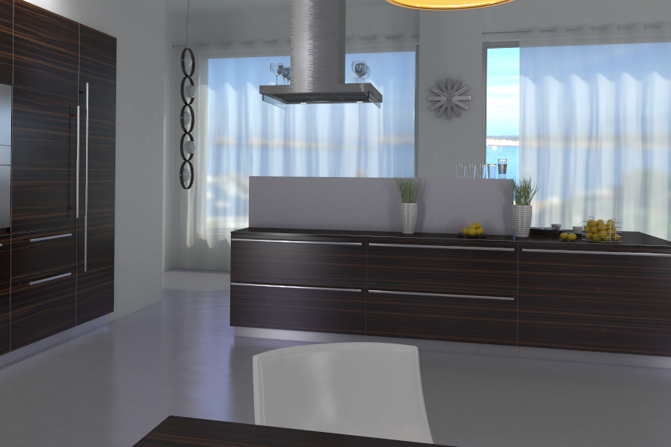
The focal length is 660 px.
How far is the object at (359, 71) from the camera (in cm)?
584.8
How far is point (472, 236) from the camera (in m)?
5.130
